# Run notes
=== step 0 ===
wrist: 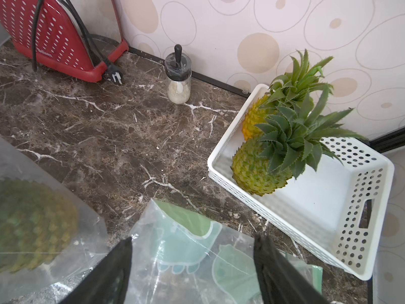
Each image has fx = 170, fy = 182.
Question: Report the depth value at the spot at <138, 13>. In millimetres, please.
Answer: Roughly 462 millimeters

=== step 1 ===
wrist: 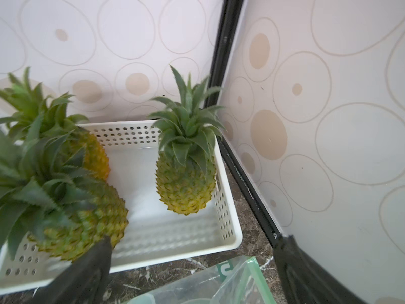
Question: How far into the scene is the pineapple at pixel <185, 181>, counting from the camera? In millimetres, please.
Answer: Roughly 242 millimeters

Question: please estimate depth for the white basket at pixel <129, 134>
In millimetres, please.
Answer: Roughly 379 millimeters

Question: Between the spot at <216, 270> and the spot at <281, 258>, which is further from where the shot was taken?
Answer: The spot at <216, 270>

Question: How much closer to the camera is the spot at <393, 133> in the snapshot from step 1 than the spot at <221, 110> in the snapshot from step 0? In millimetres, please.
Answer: 292 millimeters

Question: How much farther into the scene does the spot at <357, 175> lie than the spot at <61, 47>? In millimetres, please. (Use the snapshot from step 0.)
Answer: Roughly 68 millimeters

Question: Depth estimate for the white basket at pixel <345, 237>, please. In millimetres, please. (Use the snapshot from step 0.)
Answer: Roughly 385 millimeters

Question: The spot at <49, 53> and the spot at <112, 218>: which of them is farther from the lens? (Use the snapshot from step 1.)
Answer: The spot at <49, 53>

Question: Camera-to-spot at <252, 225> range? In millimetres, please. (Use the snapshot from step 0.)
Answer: Roughly 397 millimeters

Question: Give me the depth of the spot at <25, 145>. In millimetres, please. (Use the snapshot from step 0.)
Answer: Roughly 391 millimeters

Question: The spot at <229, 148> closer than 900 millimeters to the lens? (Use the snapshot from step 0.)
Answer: Yes

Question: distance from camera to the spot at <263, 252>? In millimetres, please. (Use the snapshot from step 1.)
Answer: Roughly 341 millimeters

